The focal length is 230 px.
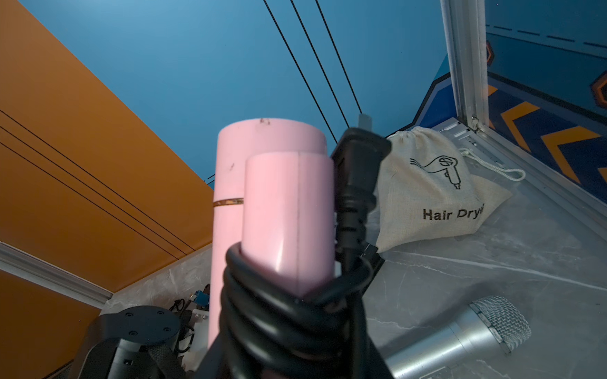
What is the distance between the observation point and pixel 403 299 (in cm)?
33.4

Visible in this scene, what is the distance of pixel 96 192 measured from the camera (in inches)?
21.60

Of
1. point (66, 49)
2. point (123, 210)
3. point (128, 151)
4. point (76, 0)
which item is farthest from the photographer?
point (123, 210)

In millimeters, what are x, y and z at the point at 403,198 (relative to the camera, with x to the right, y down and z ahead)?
(149, 13, 355)

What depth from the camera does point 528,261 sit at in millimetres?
294

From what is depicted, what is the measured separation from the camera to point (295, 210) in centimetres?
7.2

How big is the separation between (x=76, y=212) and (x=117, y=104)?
34.4 centimetres

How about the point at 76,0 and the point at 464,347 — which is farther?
the point at 76,0

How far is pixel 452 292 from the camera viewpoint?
12.26 inches

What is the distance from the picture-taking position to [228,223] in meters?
0.10

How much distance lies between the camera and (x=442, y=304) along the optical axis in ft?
1.01

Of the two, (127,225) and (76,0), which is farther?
(127,225)

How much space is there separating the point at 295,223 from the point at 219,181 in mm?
59

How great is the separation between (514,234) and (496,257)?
0.126ft

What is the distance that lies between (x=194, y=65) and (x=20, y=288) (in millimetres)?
807

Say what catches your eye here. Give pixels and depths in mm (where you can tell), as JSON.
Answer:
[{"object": "pale pink hair dryer", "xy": [277, 206], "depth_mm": 73}, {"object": "silver microphone", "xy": [463, 338], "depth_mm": 248}, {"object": "black cord", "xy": [291, 306]}]

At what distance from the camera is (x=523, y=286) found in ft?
0.93

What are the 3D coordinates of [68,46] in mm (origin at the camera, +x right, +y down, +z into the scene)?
(-401, -227, 371)
